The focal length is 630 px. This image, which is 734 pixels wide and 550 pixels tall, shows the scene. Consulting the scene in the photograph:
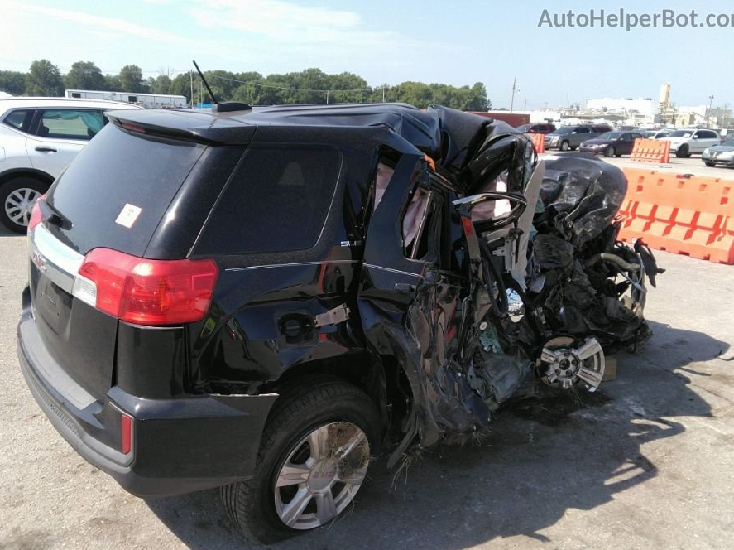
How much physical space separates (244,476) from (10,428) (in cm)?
200

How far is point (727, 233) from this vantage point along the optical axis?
9.28 meters

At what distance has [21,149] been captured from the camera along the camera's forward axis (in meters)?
8.30

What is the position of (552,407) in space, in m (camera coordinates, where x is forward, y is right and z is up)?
(4.55, 1.35, -0.97)

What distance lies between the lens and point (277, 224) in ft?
8.80

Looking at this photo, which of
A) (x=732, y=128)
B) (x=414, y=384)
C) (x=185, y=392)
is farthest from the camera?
(x=732, y=128)

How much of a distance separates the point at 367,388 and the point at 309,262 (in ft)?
2.60

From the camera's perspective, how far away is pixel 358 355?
9.79ft

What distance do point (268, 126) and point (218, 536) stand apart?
1939 mm

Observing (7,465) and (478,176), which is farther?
(478,176)

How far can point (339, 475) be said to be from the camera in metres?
3.04

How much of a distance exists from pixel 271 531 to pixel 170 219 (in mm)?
1507

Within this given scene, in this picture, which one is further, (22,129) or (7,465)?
(22,129)

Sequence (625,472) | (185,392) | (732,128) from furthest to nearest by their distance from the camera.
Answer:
(732,128)
(625,472)
(185,392)

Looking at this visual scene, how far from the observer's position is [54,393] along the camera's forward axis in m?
2.76

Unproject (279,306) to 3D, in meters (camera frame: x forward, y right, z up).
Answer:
(2.62, -0.37, -0.13)

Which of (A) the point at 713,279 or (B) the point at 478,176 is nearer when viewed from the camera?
(B) the point at 478,176

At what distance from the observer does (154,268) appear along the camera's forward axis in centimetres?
237

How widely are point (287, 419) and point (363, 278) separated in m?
0.72

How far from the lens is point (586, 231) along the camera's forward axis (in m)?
5.15

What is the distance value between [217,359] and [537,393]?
2.70 m

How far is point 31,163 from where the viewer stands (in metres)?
8.33

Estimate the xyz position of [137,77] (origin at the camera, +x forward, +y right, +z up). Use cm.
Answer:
(7701, -2818, 2423)
